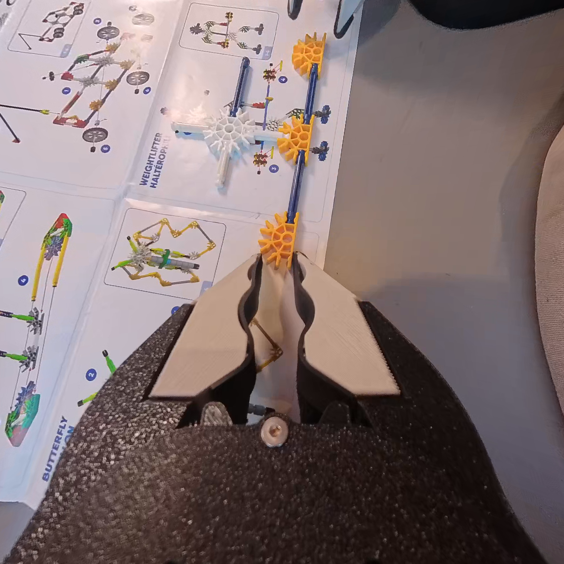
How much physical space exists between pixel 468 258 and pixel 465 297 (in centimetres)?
2.6

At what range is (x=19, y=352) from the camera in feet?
0.480

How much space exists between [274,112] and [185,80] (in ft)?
0.251

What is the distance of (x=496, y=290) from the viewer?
146 mm

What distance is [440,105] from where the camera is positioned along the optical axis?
17.3 centimetres

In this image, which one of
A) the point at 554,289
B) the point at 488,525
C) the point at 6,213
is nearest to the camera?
the point at 488,525

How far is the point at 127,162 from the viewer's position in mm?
171

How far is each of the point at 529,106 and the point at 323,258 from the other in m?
0.188

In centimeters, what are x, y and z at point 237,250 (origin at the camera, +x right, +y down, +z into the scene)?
(-3.0, -2.1, 15.7)

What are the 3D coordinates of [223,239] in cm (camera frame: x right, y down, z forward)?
(-3.9, -2.9, 15.9)

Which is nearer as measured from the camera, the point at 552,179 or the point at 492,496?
the point at 492,496

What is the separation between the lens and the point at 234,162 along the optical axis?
0.170 meters

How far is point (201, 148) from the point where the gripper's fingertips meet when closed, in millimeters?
103

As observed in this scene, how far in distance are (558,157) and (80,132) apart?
1.037ft

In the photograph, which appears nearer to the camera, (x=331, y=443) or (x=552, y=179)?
(x=331, y=443)

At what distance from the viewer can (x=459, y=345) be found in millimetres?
141

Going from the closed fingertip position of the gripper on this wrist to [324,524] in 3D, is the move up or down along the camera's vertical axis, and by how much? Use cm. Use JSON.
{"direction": "down", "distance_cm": 5.5}

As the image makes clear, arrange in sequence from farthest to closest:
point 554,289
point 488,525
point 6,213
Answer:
1. point 6,213
2. point 554,289
3. point 488,525

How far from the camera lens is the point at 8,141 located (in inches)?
6.95

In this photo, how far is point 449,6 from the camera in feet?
0.583

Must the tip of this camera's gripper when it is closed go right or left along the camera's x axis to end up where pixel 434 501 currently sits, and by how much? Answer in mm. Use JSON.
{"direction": "right", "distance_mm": 27}

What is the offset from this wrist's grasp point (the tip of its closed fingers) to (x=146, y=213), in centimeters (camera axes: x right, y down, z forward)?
(-9.4, -3.3, 1.1)

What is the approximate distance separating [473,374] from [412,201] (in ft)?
0.371

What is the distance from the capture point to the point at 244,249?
0.157 m

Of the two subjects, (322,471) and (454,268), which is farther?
(454,268)

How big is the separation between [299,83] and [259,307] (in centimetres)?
17.3

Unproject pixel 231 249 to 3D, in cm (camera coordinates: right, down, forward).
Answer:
(-3.3, -2.1, 15.7)
